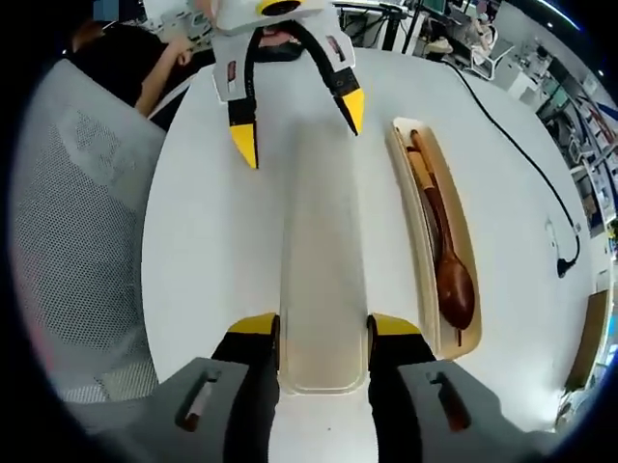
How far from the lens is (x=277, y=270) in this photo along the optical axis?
0.521ft

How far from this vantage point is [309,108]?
222 millimetres

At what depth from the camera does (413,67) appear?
0.966 feet

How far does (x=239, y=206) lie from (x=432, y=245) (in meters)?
0.18

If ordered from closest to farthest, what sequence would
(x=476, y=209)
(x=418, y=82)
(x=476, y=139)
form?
(x=476, y=209), (x=476, y=139), (x=418, y=82)

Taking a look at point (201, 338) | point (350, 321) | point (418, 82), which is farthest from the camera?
point (418, 82)

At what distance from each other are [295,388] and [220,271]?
110 mm

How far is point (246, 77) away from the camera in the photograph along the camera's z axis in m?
0.12

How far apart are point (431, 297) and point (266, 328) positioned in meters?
0.13

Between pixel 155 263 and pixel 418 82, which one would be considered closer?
pixel 155 263

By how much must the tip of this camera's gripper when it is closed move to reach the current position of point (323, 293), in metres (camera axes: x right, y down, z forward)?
(-0.009, -0.014, -0.006)

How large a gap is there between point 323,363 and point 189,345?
124 millimetres

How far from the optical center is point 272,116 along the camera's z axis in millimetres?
215

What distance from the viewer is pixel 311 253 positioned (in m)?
0.14

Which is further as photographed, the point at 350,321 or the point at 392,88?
the point at 392,88

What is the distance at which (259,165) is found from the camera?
19.1 cm

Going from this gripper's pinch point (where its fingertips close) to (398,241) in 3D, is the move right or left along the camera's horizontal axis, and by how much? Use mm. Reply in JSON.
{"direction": "right", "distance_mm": 59}

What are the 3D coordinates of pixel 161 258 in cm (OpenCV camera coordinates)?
(-15.5, 3.2, 15.5)

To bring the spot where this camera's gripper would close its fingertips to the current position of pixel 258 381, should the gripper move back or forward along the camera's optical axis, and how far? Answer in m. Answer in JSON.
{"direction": "back", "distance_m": 0.075}

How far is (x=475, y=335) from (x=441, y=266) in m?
0.08

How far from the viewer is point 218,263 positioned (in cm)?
15.8

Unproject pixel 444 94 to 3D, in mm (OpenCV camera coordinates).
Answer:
(236, -250, 267)

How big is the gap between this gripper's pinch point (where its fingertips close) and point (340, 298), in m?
0.01

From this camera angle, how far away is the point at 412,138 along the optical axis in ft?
0.67

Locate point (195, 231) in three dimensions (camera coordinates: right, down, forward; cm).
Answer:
(-11.6, 0.5, 16.6)

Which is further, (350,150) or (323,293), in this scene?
(350,150)

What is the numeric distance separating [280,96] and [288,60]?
0.13 m
